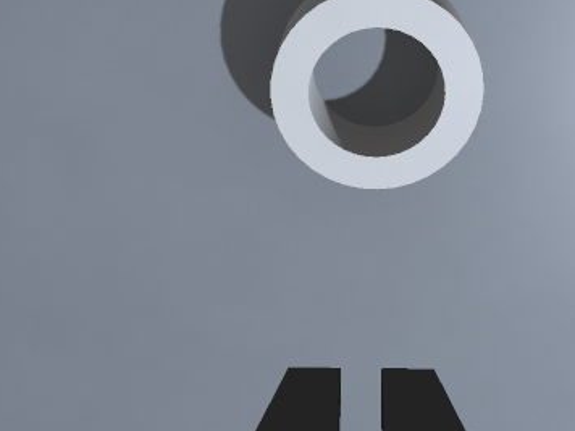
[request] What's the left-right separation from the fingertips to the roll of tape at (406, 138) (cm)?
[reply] 1.1 cm right
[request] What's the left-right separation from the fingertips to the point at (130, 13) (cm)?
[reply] 5.8 cm left
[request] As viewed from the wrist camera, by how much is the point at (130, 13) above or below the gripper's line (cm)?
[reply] 1.6 cm up
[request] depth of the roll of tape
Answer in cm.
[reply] 19.1 cm
